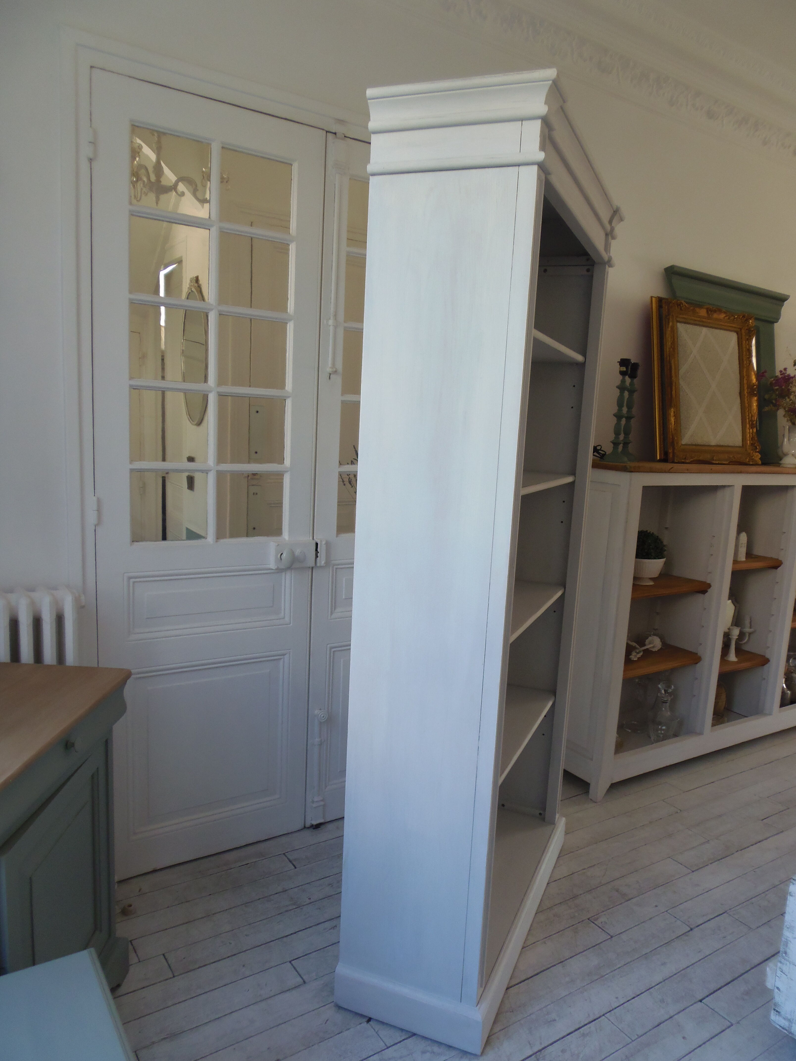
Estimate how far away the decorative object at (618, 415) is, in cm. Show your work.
Edge pixels: (620, 358), (616, 462)
Physical size ≈ 40.2 cm
Size in pixels = √((620 − 616)² + (462 − 358)²) = 104 px
Focal length ≈ 740 px
Distance from the camera = focal length × physical size ÷ size in pixels = 740 × 40.2 ÷ 104 = 286.0 cm
